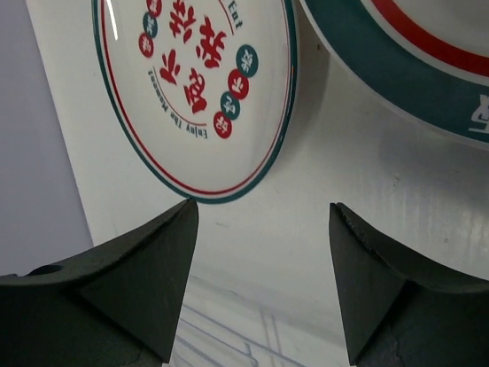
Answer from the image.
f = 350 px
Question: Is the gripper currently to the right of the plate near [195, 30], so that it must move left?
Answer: Yes

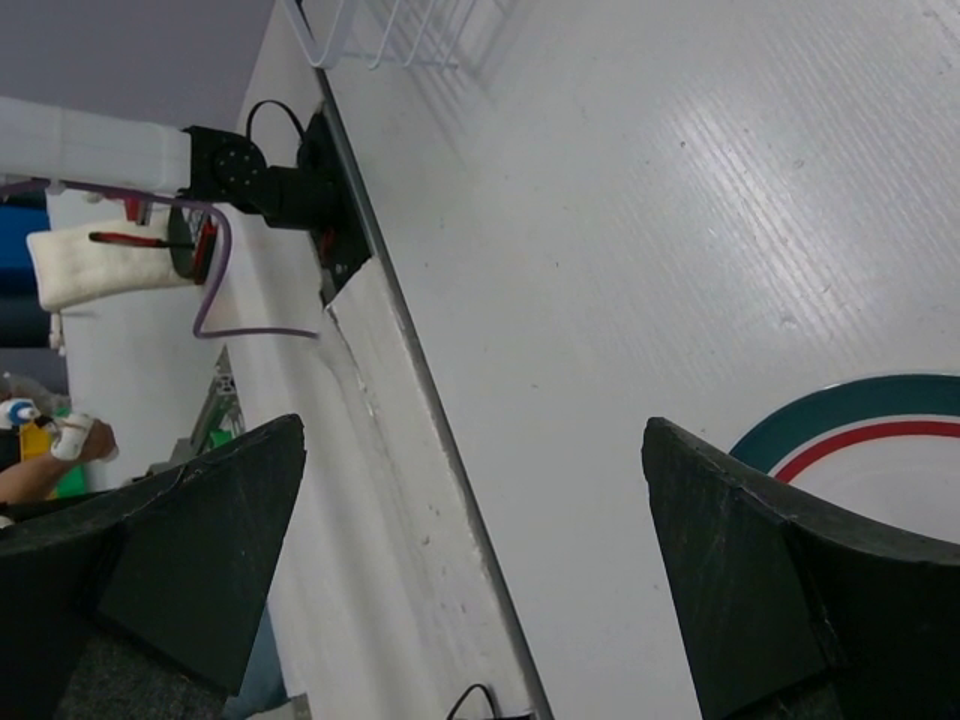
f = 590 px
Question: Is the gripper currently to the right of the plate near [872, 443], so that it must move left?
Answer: No

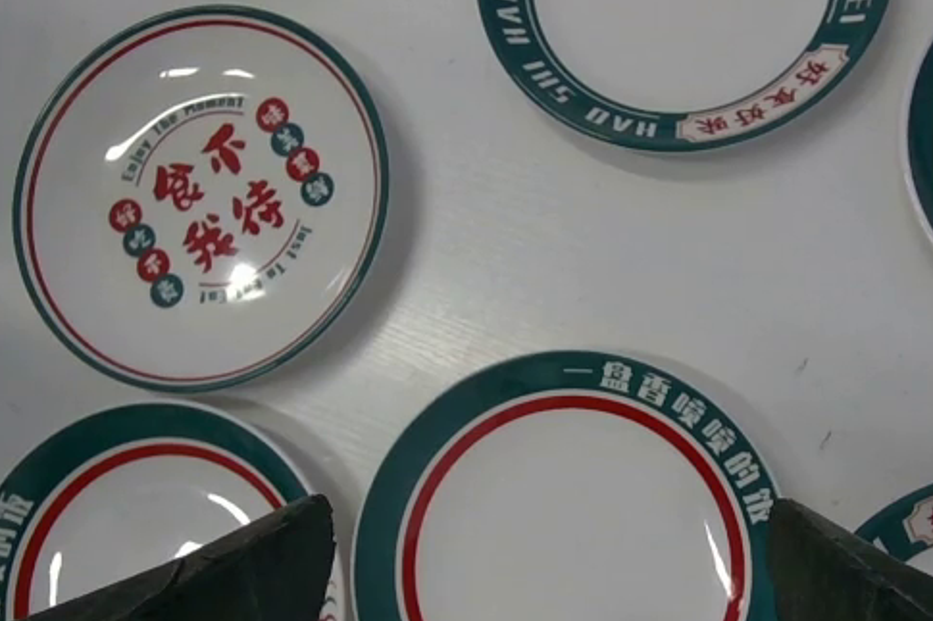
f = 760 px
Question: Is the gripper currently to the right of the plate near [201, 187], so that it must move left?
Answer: Yes

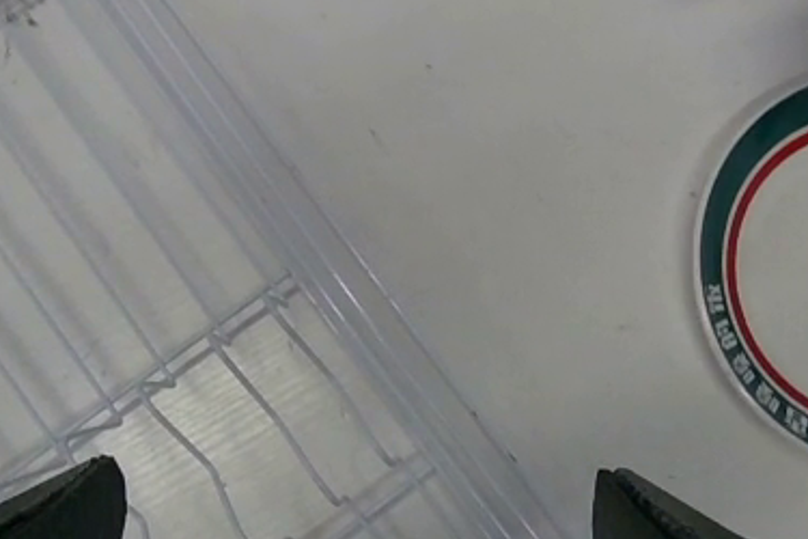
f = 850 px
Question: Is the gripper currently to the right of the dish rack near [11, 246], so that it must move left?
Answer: Yes

